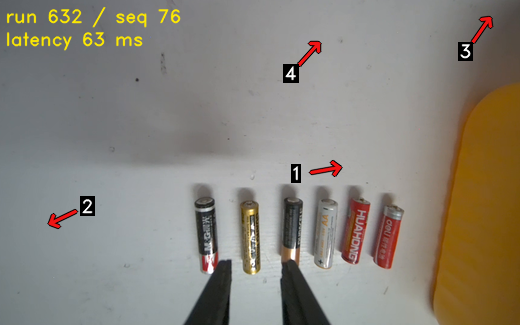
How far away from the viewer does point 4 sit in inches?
5.4 inches
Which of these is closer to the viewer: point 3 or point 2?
point 2
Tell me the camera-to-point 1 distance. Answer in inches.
6.3 inches
